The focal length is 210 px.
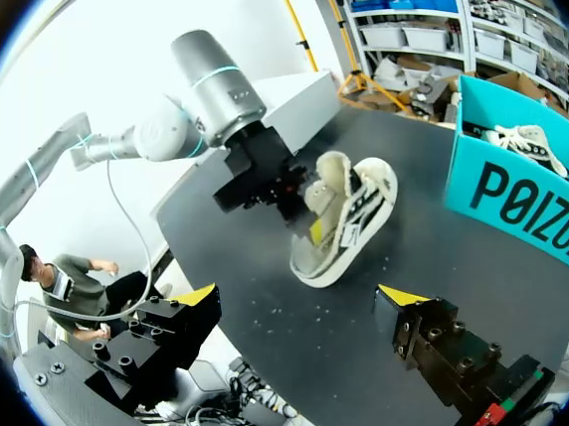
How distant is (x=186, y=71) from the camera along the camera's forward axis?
20.6 centimetres

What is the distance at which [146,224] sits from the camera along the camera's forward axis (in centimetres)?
144.1

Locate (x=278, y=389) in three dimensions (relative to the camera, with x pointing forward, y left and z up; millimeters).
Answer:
(234, 15, -266)

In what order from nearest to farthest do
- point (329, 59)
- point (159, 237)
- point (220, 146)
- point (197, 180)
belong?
point (220, 146)
point (197, 180)
point (159, 237)
point (329, 59)

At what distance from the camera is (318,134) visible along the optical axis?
57.0 centimetres

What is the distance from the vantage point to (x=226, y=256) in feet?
1.43

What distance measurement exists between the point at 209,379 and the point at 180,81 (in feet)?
3.76

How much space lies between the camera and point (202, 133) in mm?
245

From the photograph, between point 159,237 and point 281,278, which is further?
point 159,237

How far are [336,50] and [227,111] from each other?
220.5cm

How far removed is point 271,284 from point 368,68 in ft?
8.41

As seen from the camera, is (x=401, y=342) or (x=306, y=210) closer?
(x=401, y=342)

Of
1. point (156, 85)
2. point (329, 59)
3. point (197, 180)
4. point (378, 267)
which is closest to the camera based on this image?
point (378, 267)

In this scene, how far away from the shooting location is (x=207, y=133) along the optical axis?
240mm

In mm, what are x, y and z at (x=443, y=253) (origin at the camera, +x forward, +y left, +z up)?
(255, -246, -64)

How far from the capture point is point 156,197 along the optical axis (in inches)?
56.27

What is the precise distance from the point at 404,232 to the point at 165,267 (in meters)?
1.90

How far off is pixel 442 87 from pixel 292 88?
140.2cm

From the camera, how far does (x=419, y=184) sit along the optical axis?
34.4cm

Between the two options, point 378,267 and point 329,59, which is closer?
point 378,267

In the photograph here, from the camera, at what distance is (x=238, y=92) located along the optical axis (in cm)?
22.5

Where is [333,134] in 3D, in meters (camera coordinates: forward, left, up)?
(0.545, -0.135, 0.220)

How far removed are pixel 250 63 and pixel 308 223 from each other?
179.5 centimetres
